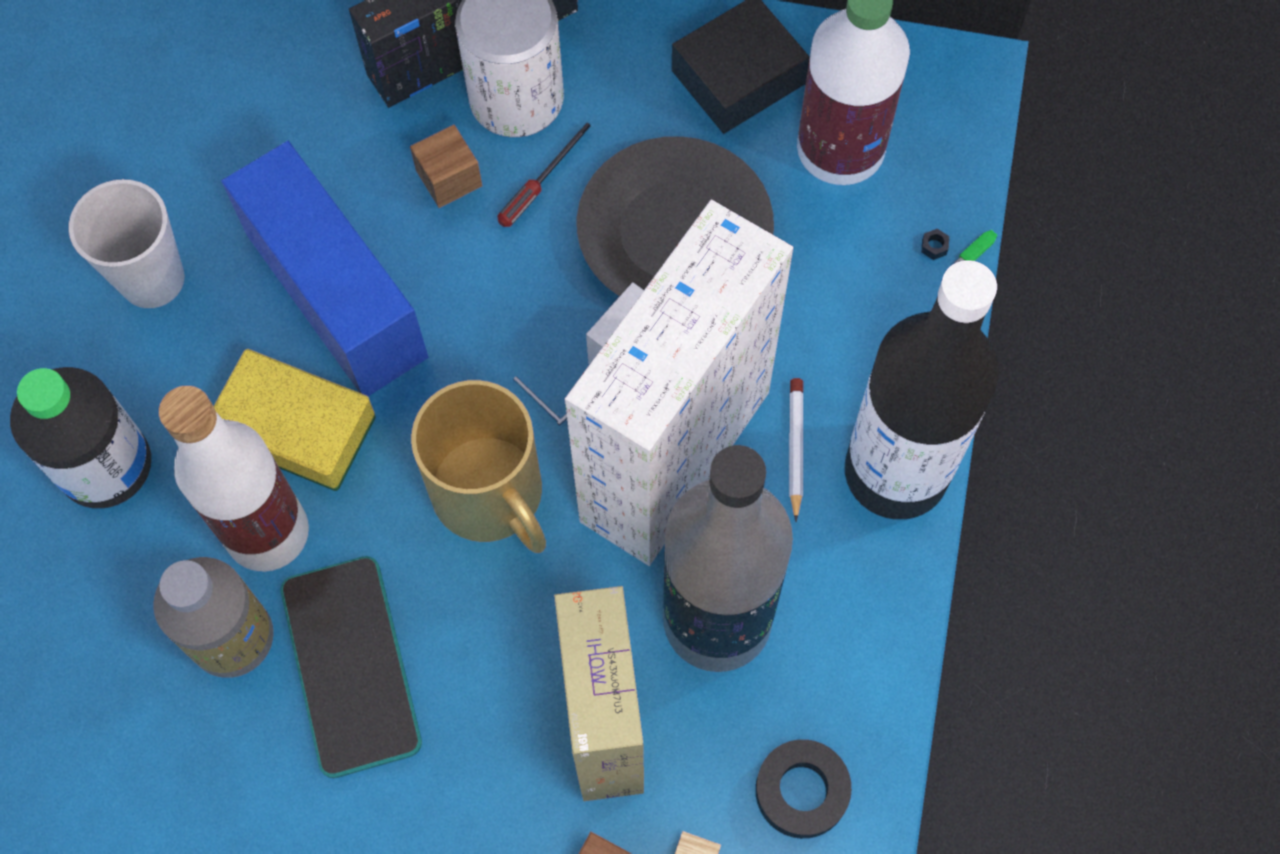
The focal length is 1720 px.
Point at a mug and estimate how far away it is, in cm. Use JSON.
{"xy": [477, 455], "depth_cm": 123.9}
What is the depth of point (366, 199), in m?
1.321
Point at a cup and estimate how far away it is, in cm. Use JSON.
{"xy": [126, 234], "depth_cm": 127.5}
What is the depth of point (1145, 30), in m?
2.158
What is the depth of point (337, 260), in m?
1.207
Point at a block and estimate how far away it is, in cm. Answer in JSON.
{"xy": [446, 166], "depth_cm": 128.7}
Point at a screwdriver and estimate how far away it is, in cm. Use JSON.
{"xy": [533, 186], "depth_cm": 130.9}
